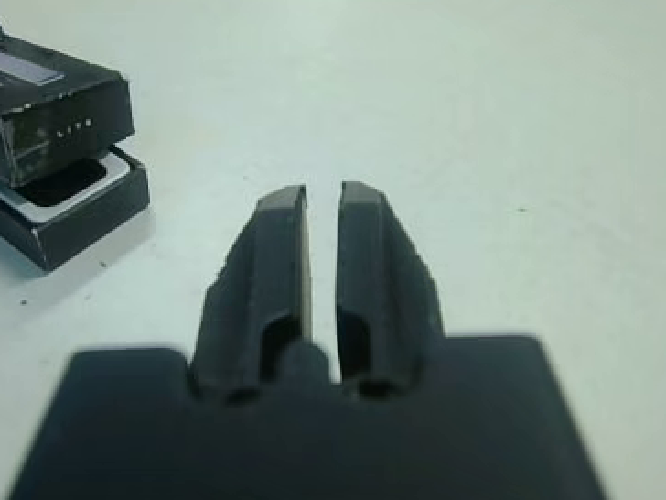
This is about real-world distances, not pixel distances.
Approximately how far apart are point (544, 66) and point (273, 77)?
189mm

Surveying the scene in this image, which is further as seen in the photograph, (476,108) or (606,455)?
(476,108)

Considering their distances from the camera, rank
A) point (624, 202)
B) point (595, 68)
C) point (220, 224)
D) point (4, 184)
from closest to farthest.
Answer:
point (4, 184) < point (220, 224) < point (624, 202) < point (595, 68)

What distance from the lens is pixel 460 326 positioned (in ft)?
0.696

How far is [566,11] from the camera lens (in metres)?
0.434

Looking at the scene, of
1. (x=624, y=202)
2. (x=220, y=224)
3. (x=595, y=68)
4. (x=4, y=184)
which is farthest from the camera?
(x=595, y=68)

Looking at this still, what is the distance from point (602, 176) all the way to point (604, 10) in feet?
0.785

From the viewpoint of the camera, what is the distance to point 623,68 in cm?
38.5

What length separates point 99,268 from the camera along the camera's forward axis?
0.202 metres

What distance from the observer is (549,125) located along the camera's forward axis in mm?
319

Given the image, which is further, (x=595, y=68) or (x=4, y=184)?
(x=595, y=68)

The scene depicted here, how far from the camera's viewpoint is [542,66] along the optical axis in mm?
365

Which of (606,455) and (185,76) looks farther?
(185,76)

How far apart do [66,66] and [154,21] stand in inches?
5.77

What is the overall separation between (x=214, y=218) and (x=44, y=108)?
0.253ft

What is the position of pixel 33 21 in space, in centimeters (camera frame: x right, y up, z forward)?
(-17.3, 13.2, 30.2)

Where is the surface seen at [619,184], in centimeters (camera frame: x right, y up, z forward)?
(15.3, 3.5, 29.2)

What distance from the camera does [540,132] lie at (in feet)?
1.026

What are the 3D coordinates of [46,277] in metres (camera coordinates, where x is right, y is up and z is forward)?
(-0.104, -0.010, 0.195)

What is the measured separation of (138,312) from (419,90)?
213mm

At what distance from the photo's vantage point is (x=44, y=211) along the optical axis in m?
0.185

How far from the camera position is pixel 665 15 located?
0.464m

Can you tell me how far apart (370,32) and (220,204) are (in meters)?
0.194
